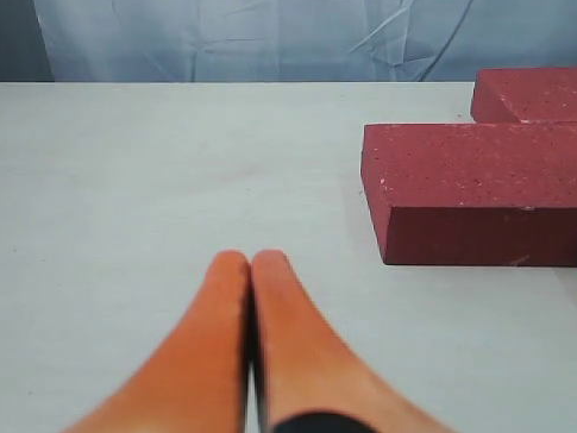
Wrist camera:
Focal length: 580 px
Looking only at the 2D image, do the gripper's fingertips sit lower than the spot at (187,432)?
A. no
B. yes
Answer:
A
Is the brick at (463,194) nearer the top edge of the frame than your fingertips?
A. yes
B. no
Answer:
A
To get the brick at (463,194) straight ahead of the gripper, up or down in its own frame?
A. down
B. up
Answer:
A
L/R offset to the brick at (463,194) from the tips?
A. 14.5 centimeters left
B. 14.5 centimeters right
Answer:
B
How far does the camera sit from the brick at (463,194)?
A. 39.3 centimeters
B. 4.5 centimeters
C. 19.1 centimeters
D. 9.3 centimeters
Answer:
A
